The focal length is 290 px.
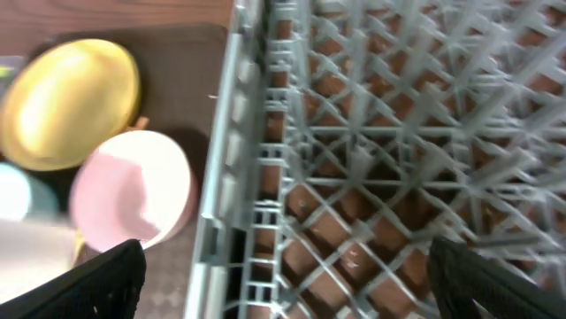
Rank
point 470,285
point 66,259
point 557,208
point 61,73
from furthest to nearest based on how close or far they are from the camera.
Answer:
point 61,73 → point 66,259 → point 557,208 → point 470,285

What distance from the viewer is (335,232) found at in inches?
10.89

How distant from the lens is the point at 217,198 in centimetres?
20.4

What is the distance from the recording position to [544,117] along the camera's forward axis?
24.4 centimetres

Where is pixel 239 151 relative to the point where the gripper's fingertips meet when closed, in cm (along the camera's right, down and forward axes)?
(-3.6, -4.1, 15.6)

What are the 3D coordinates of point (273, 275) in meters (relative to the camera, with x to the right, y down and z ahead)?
(-0.006, 0.106, 0.259)

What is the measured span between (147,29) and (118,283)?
403 millimetres

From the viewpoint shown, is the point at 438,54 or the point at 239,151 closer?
the point at 239,151

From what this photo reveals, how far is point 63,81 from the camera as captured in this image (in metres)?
0.39

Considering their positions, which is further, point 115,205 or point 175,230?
point 115,205

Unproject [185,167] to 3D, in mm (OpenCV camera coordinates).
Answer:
(-90, 8, 273)

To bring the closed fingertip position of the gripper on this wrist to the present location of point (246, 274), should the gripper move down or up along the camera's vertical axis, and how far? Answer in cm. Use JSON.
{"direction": "down", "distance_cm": 7.1}

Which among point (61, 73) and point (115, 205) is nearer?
point (115, 205)

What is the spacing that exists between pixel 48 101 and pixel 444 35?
498mm

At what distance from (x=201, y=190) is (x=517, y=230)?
0.30 metres

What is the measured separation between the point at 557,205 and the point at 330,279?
20.7 centimetres

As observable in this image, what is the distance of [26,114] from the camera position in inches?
14.75

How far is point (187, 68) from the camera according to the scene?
369mm

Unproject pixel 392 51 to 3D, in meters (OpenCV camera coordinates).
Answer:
(0.125, -0.119, 0.319)

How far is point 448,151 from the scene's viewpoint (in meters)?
0.28

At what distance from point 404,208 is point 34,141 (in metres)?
0.44

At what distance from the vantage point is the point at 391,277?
0.825 feet

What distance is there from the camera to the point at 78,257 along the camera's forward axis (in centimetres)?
30.4

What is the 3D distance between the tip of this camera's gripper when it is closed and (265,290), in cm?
18.5

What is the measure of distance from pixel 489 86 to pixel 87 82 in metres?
0.48

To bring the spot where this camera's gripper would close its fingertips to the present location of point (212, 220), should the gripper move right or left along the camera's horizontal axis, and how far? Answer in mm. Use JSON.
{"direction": "left", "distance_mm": 48}

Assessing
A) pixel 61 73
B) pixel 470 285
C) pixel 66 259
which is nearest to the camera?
pixel 470 285
